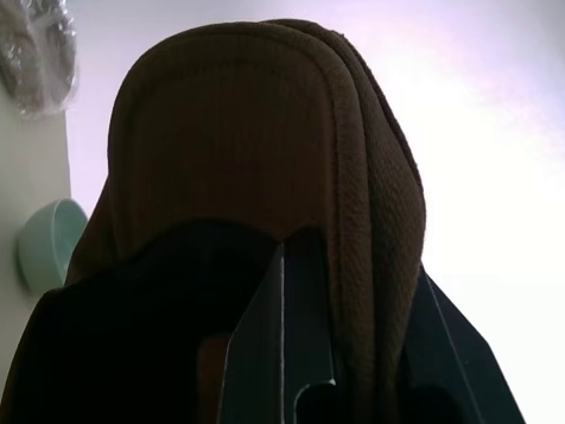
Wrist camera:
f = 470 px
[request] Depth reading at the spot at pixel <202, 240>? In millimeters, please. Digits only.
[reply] 130
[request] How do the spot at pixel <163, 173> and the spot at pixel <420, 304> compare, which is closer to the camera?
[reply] spot at pixel <420, 304>
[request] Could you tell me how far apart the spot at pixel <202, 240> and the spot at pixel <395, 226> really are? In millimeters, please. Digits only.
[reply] 74
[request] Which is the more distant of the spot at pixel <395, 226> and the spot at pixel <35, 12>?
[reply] spot at pixel <35, 12>
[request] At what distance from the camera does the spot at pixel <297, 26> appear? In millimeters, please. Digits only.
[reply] 98
